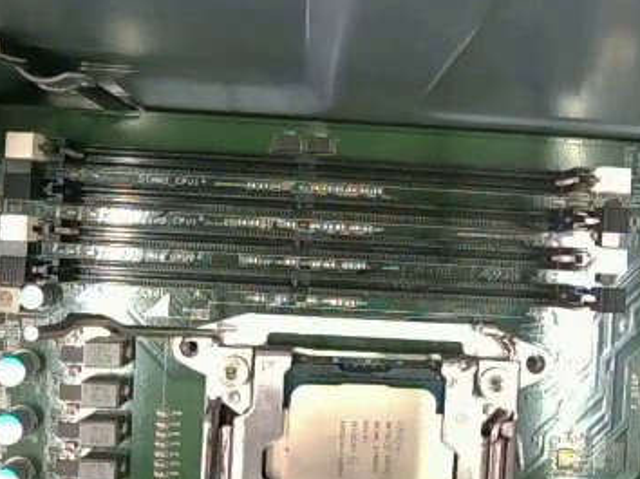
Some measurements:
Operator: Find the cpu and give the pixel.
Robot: [353, 447]
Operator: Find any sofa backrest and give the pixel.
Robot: sofa backrest not found
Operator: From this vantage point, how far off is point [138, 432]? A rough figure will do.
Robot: ~195 millimeters
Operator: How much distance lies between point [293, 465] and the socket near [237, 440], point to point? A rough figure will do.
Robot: ~16 millimeters
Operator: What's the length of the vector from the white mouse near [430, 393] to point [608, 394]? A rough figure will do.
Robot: white mouse not visible
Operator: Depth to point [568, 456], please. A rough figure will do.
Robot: ~197 millimeters
